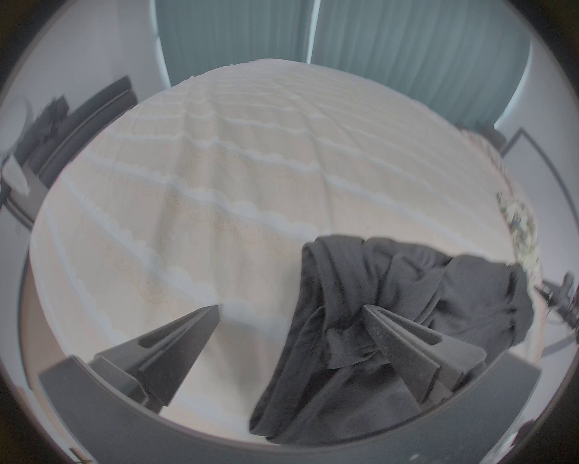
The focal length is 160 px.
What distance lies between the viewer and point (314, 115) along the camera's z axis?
0.239 m

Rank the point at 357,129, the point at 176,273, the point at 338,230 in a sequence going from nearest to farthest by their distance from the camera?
the point at 176,273
the point at 338,230
the point at 357,129

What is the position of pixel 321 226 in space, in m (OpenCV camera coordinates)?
(0.028, -0.005, 0.137)

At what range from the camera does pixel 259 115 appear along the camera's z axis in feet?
0.732

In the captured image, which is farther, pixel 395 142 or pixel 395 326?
pixel 395 142

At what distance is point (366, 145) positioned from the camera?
0.703 ft

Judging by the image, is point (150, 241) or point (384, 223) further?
point (384, 223)

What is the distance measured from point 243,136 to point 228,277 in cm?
18.2

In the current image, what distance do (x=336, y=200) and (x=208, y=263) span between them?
0.130m

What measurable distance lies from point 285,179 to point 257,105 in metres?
0.212

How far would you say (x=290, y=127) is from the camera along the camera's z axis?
0.210 m

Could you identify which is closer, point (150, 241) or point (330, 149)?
point (150, 241)

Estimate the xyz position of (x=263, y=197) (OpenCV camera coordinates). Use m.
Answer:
(-0.024, -0.033, 0.145)

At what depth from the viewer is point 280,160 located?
17.2cm

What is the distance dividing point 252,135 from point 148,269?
7.80 inches

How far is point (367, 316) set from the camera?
83 millimetres

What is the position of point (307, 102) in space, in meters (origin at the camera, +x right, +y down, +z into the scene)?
(0.038, -0.267, 0.267)

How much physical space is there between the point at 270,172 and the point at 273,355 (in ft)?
0.534

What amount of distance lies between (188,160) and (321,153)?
165mm

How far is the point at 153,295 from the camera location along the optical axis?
9.4 cm

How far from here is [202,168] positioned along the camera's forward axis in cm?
15.5

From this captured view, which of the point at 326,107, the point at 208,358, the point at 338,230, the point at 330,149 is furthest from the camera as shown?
the point at 326,107

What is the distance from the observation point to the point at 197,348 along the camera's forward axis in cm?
6.3
